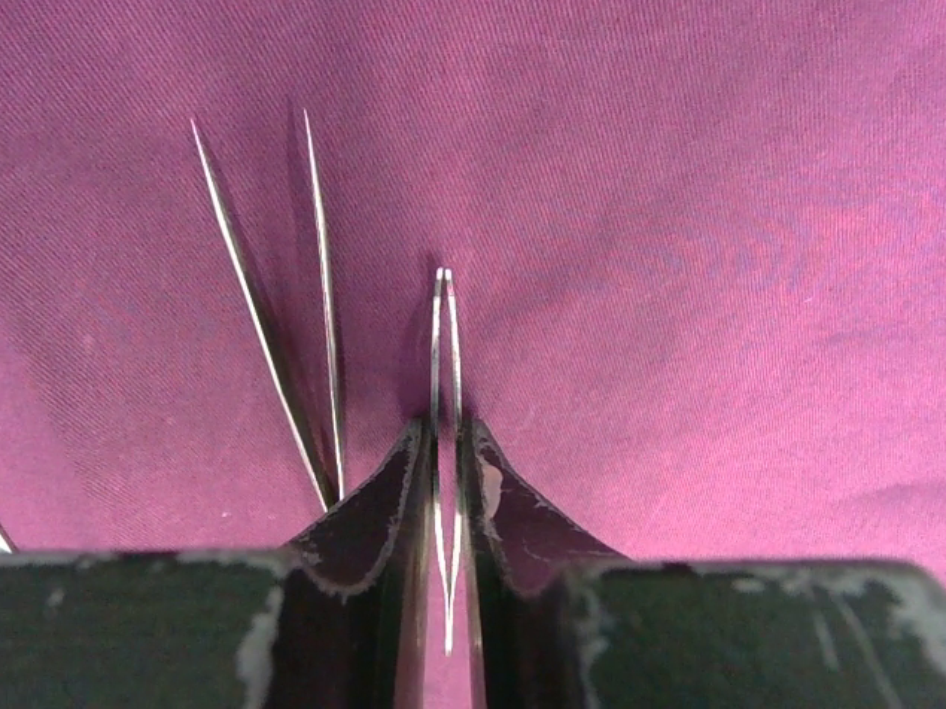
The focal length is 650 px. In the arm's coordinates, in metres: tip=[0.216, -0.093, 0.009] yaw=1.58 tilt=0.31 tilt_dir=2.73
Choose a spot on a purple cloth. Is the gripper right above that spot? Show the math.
Purple cloth: at (735, 188)
Going straight down, the gripper lands at: (445, 431)
Gap right in the image ≈ 0.056 m
Gap up in the image ≈ 0.056 m
Image right, in the arm's axes = (cos(yaw), sin(yaw)) = (cos(1.58), sin(1.58)) = (-0.009, 1.000)
Image up, in the arm's axes = (-sin(yaw), cos(yaw)) = (-1.000, -0.009)
Move = gap right · image right + gap up · image up = 0.056 · (-0.009, 1.000) + 0.056 · (-1.000, -0.009) = (-0.057, 0.055) m
New position = tip + move = (0.216, -0.093) + (-0.057, 0.055) = (0.159, -0.038) m
Distance to move = √((-0.057)² + 0.055²) = 0.079 m
Lined up (within 0.02 m)? 0.079 ≥ 0.02, so no
